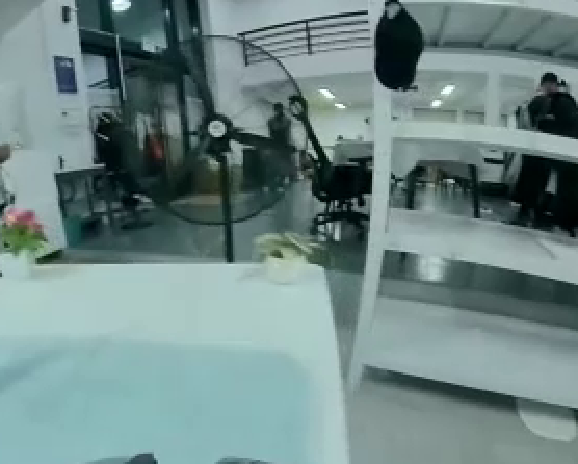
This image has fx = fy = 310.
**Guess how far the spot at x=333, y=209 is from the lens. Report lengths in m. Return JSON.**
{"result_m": 2.96}

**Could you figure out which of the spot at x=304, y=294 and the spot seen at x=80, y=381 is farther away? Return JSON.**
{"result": "spot at x=304, y=294"}

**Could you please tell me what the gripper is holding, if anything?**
The gripper doesn't appear to be holding anything; only small dark tips show at the bottom edge.

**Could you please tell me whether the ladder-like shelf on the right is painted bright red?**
No, the shelf on the right is white.

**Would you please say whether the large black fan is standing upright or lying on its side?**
The large black fan is standing upright on its pole.

